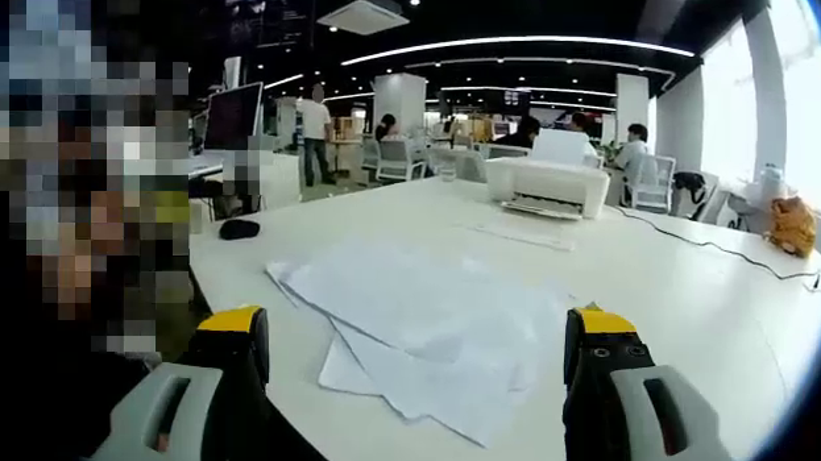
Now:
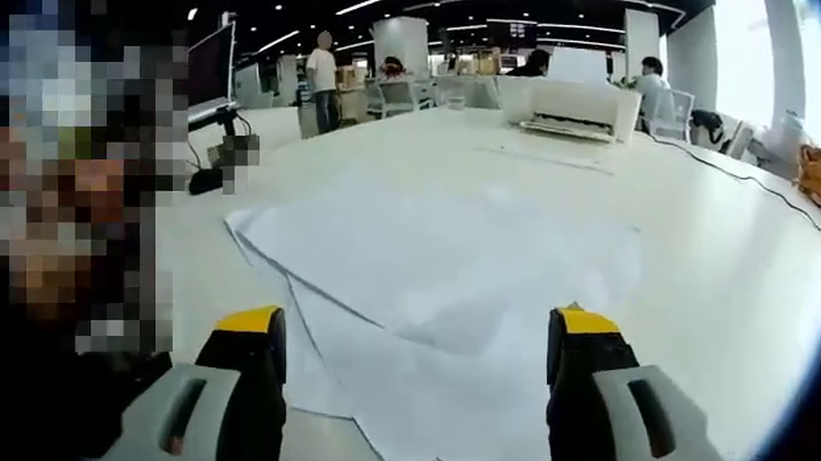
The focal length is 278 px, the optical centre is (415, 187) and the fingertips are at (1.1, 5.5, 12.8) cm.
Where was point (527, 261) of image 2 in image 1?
[488, 315]
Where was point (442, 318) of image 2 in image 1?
[430, 344]
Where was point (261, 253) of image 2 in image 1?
[303, 298]
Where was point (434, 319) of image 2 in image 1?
[425, 344]
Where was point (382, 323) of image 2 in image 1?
[393, 344]
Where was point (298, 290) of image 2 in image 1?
[340, 327]
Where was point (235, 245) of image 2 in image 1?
[278, 291]
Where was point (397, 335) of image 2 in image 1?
[406, 353]
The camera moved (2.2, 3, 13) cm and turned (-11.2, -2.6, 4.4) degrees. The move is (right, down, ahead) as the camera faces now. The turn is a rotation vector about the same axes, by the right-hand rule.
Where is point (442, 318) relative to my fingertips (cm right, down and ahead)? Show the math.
Same point in image 1: (430, 344)
Lens distortion: too large to triangulate
Depth ≈ 16.5 cm
Right of the camera ≈ 1.7 cm
Down from the camera ≈ 8.4 cm
From the fingertips = (right, down, depth) - fingertips = (1.7, 8.4, 16.5) - (1.1, 5.5, 12.8) = (0.6, 2.9, 3.7) cm
Would the fingertips close on that exact spot? no
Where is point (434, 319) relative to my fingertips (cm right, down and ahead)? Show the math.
Same point in image 1: (425, 344)
Lens distortion: too large to triangulate
Depth ≈ 16.4 cm
Right of the camera ≈ 1.2 cm
Down from the camera ≈ 8.5 cm
From the fingertips = (right, down, depth) - fingertips = (1.2, 8.5, 16.4) - (1.1, 5.5, 12.8) = (0.1, 3.0, 3.6) cm
Would the fingertips close on that exact spot? no
